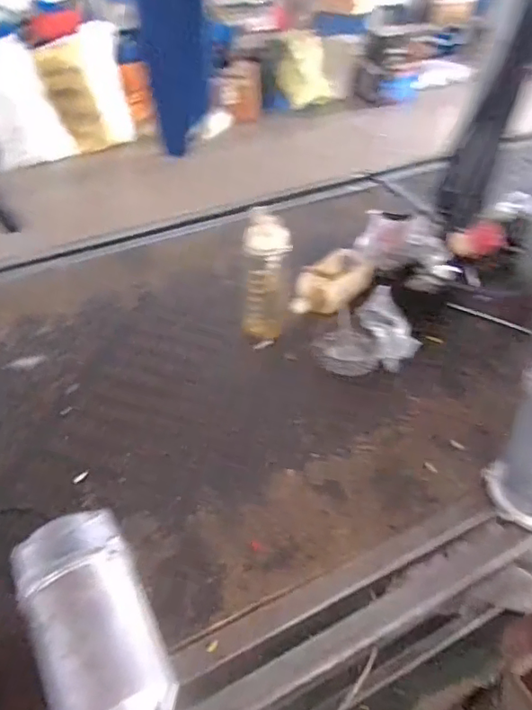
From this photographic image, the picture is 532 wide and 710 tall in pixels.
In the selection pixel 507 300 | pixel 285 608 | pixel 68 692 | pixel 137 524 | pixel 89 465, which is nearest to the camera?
pixel 68 692

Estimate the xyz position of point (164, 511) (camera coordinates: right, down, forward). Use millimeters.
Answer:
(-153, 237, 790)

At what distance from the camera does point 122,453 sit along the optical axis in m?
0.870

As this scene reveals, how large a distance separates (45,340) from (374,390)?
674mm

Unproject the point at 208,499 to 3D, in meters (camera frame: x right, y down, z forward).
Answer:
(-0.089, 0.221, 0.802)

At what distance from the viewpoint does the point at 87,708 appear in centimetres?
52.2

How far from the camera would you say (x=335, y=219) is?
1.405 m

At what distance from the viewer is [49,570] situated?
59.7cm

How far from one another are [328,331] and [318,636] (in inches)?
22.66

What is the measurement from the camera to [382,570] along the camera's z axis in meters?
0.745

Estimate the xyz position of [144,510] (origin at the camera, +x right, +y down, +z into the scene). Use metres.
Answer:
(-0.184, 0.235, 0.792)

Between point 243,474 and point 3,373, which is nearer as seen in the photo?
point 243,474

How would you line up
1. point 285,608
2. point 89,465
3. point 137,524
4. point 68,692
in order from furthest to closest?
point 89,465, point 137,524, point 285,608, point 68,692

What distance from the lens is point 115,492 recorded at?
81.7 cm

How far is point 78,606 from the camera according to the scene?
0.576m

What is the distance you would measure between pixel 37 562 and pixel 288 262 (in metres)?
1.003

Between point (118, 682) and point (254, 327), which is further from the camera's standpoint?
point (254, 327)

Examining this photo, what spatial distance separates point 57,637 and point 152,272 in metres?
0.852

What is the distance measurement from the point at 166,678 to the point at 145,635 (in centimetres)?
5.0

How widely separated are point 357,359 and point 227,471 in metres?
0.355

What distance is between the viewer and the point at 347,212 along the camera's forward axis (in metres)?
1.404

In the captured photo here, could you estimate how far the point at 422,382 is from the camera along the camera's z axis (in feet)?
3.282
